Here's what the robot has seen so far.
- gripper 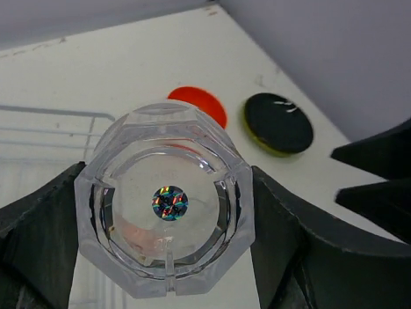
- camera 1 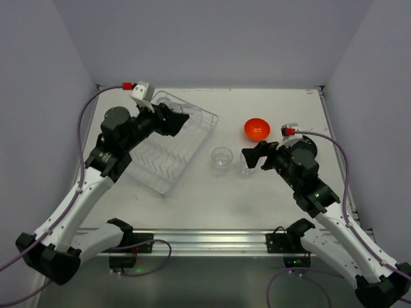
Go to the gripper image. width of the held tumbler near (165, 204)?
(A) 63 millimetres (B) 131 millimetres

(A)

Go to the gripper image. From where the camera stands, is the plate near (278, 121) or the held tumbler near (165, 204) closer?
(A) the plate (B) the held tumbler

(B)

